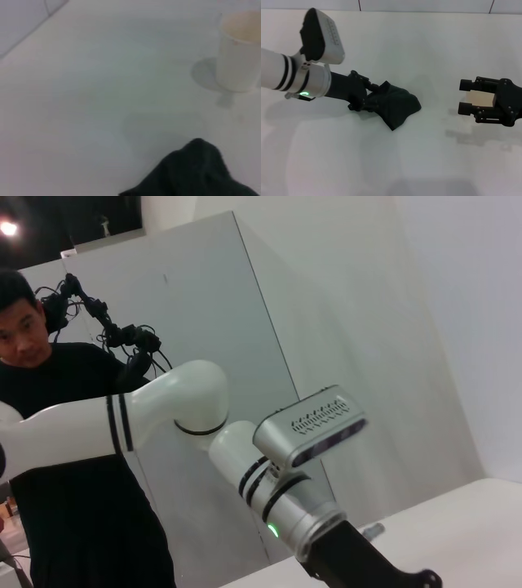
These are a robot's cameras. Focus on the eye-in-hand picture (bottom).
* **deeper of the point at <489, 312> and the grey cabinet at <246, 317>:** grey cabinet at <246, 317>
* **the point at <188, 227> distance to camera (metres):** 2.0
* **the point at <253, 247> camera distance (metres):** 2.1
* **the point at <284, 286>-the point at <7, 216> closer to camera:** point at <284, 286>
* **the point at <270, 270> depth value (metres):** 2.0
